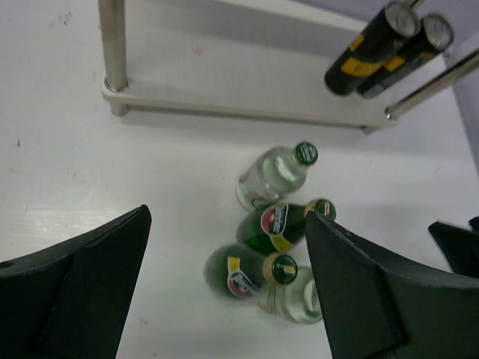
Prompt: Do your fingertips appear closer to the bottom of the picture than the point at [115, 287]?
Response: no

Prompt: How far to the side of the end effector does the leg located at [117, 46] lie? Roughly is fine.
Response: left by 5 inches

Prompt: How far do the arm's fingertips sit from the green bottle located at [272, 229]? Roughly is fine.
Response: about 8 inches

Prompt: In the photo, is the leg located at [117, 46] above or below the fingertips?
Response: above

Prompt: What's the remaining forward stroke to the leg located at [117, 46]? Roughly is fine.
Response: about 9 inches

